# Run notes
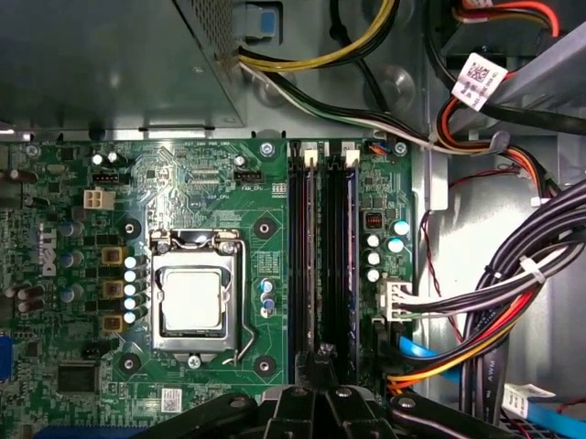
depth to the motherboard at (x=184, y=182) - 20 centimetres.
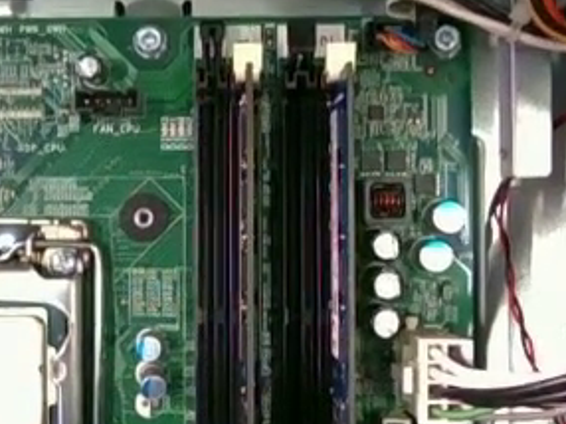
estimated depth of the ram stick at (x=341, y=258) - 18 centimetres.
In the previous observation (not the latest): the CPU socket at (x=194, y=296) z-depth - 19 centimetres.
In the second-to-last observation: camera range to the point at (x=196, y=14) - 11 centimetres.
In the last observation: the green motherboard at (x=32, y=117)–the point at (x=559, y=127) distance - 14 centimetres.
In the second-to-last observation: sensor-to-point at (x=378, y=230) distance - 19 centimetres.
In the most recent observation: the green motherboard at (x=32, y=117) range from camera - 19 centimetres.
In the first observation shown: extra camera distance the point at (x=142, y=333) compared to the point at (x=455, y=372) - 4 centimetres.
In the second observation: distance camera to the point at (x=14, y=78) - 19 centimetres.
